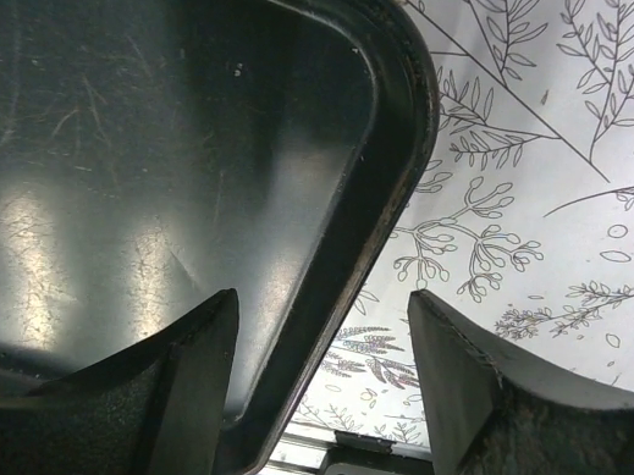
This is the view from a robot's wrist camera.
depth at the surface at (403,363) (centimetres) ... 21.2
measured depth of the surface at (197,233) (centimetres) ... 17.8
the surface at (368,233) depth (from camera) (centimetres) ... 15.1
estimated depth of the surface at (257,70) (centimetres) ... 14.1
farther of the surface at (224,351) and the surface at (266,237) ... surface at (266,237)
